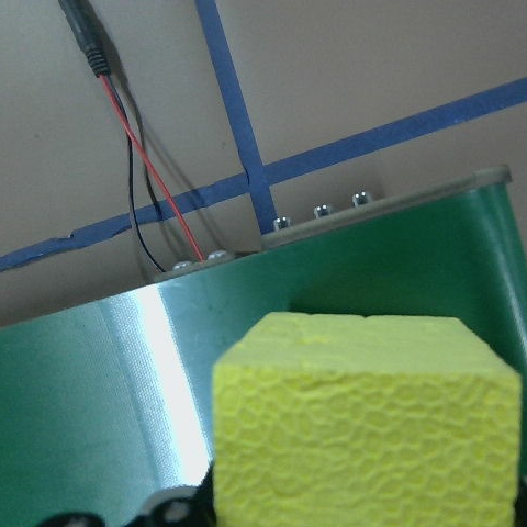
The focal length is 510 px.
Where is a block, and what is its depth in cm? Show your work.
Position in the image: (355, 422)
Opposite edges: (214, 419), (518, 419)
Size in the image = 518 - 214 = 304 px
Actual size: about 6.7 cm
Depth = focal length * actual size / size in the image = 510 * 6.7 / 304 = 11.2 cm
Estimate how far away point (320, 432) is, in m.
0.111
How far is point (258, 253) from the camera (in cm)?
16.7
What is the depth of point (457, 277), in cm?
15.4
